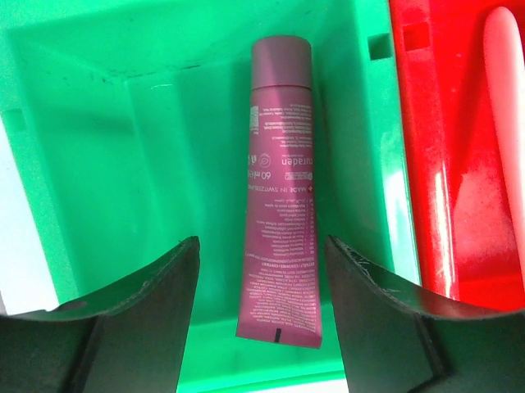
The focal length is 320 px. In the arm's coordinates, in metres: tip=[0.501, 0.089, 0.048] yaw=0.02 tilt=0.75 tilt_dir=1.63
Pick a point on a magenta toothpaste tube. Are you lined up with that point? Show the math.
Magenta toothpaste tube: pixel (281, 188)
Spot straight below the gripper: (261, 237)
Error right in the picture ≈ 0.009 m
Error up in the picture ≈ 0.023 m
Picture right, in the arm's axes = (cos(yaw), sin(yaw)) = (cos(0.02), sin(0.02)) = (1.000, 0.020)
Picture up, in the arm's axes = (-sin(yaw), cos(yaw)) = (-0.020, 1.000)
Move = error right · picture right + error up · picture up = 0.009 · (1.000, 0.020) + 0.023 · (-0.020, 1.000) = (0.009, 0.023) m
Goal = tip + move = (0.501, 0.089) + (0.009, 0.023) = (0.510, 0.112) m
Length of the move = √(0.009² + 0.023²) = 0.025 m
Lined up (within 0.02 m)? 0.025 ≥ 0.02, so no
